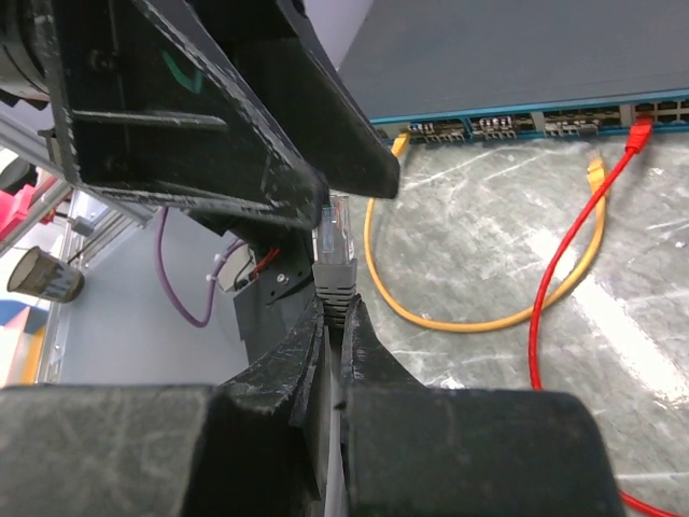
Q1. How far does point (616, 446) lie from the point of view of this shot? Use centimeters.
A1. roughly 25.7 cm

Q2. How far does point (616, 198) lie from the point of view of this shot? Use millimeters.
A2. roughly 327 mm

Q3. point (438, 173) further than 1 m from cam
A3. no

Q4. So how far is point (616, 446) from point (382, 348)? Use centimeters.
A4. roughly 24.0 cm

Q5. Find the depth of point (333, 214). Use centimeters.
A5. roughly 13.1 cm

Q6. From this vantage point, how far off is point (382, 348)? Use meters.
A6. roughly 0.099 m

